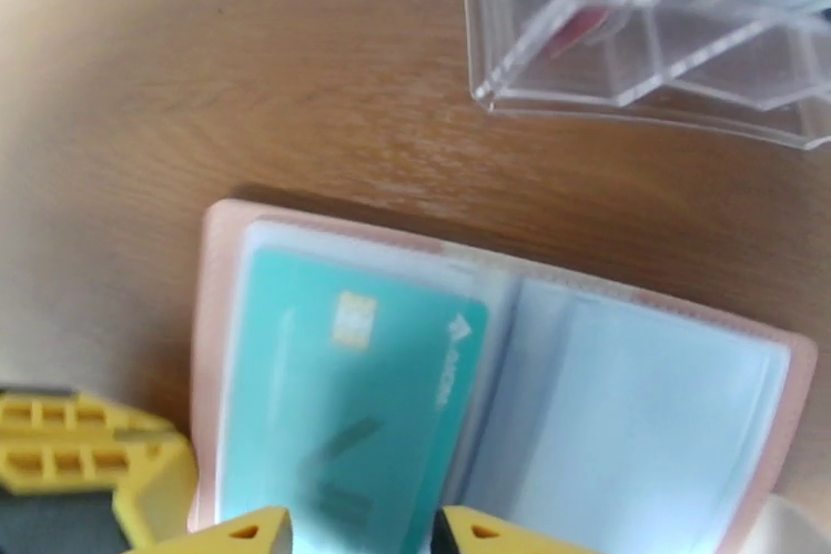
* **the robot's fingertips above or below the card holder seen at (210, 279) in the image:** below
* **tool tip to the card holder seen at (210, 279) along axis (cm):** 5
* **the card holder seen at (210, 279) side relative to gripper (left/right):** left
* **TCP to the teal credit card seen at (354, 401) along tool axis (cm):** 2
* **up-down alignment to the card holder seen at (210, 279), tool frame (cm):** up: 3
